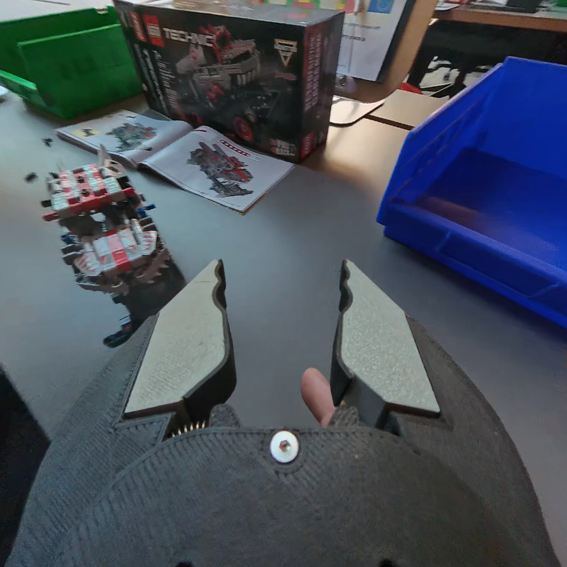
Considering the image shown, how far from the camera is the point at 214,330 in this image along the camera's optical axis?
8.4 centimetres

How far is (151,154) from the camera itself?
0.356 meters

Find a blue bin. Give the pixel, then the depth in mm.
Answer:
[490, 184], 317 mm

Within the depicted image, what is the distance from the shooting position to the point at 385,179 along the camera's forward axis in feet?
1.075

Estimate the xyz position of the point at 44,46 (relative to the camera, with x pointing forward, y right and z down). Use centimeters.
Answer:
(36.7, -36.9, -36.5)

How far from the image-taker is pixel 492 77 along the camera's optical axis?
0.284 m

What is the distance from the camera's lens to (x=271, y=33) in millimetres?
254

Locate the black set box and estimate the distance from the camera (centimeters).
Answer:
(233, 79), 31.2 centimeters

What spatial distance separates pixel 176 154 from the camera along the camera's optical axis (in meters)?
0.343

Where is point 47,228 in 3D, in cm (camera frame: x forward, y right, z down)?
(27.6, -27.4, -6.4)

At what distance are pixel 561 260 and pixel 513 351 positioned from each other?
0.443 feet

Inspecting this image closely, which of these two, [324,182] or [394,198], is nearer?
[394,198]

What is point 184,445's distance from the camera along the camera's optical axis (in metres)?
0.050

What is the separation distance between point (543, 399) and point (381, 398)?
7.87 inches

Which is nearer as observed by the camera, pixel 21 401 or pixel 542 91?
pixel 21 401

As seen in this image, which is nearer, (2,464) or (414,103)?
(2,464)

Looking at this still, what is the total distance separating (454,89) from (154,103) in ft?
7.663

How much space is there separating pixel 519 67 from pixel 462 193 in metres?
0.165

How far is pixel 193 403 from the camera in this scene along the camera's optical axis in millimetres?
63
